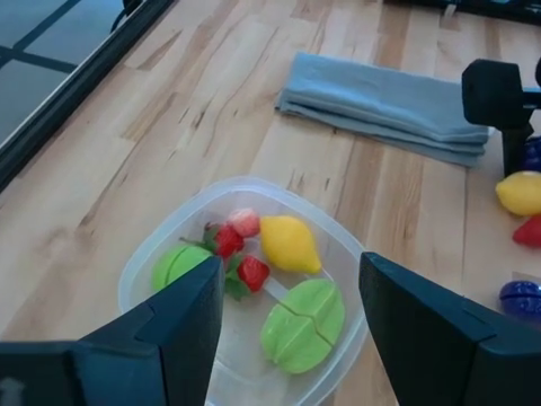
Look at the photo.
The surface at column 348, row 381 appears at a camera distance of 276 millimeters.
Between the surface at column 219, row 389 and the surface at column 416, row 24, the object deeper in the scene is the surface at column 416, row 24.
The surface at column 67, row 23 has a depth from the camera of 2111 millimeters.
